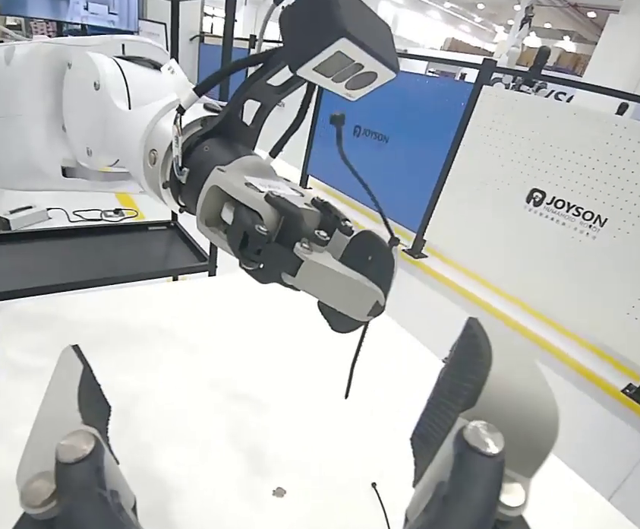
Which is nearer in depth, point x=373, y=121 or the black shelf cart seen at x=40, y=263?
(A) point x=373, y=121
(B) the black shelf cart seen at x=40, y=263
(B)
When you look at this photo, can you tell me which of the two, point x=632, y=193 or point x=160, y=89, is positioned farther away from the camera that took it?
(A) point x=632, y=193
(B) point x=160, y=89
(A)
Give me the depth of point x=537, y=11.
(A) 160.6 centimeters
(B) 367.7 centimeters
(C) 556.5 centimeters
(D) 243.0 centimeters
(C)
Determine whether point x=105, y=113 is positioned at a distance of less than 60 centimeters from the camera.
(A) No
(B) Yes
(B)
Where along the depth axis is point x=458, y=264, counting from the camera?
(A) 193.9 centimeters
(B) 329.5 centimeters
(A)
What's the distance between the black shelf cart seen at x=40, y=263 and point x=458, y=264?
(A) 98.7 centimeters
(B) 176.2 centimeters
(B)
